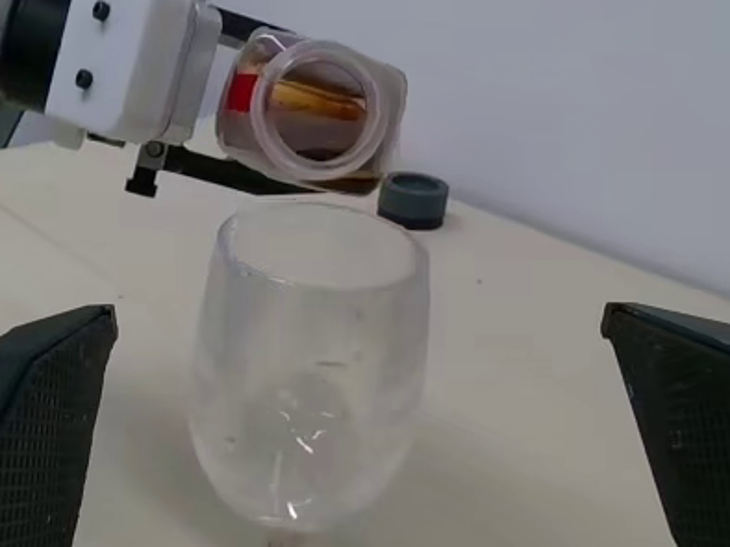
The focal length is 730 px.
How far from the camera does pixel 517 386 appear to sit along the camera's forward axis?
457mm

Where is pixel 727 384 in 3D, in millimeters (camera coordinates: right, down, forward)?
(37, 12, 81)

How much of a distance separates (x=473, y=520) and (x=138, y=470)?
15.9cm

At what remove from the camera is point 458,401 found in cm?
43.5

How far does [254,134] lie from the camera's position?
20.7cm

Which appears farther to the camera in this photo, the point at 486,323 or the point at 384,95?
the point at 486,323

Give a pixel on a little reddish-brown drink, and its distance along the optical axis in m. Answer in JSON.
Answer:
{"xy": [315, 101], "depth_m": 0.209}

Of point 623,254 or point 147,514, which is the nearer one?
point 147,514

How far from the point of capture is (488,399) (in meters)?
0.44

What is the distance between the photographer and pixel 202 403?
20.3 centimetres

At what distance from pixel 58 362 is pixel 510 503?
321 millimetres

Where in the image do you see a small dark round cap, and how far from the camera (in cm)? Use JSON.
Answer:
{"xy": [414, 199], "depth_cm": 65.1}

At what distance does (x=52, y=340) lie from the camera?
7.9 centimetres

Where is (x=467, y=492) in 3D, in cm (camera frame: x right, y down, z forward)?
(4.9, 10.7, 36.8)

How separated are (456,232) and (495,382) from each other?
0.23m

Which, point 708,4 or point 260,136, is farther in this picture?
point 708,4

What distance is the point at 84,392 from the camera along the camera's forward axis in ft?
0.28

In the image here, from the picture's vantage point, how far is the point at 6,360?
7.3 cm
